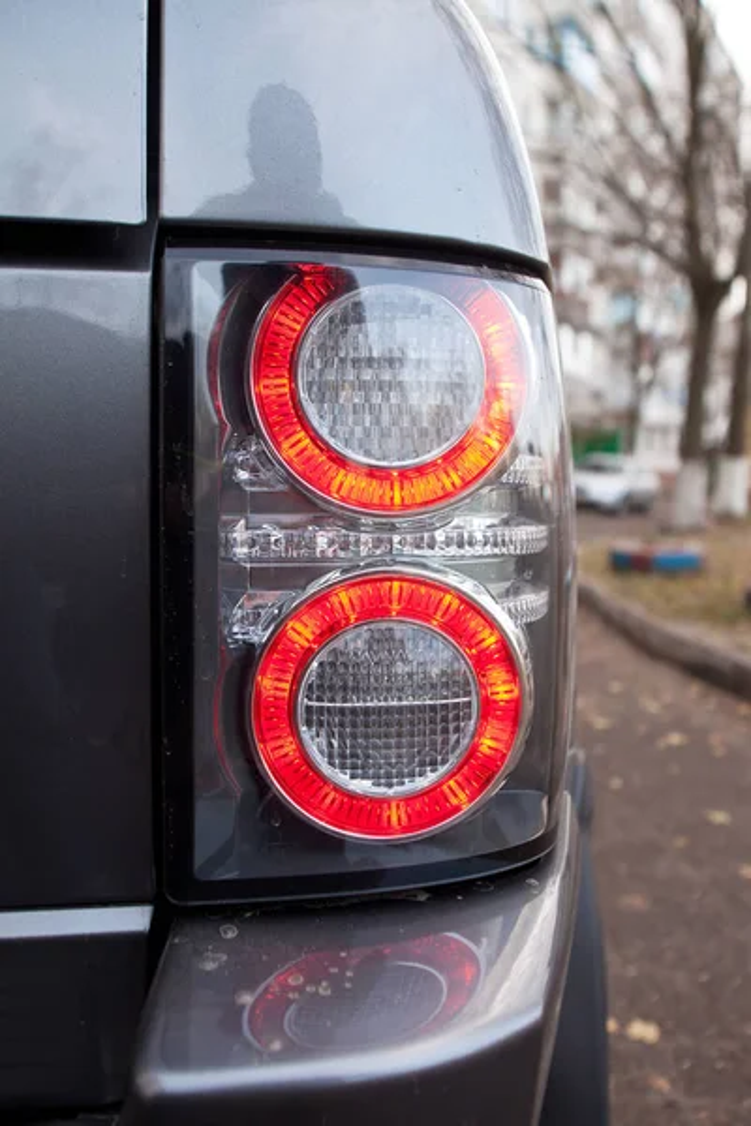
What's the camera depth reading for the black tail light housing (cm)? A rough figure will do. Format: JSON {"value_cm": 93}
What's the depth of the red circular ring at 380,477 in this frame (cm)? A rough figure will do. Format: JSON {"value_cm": 94}
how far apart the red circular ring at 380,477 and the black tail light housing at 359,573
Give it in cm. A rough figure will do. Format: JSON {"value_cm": 6}
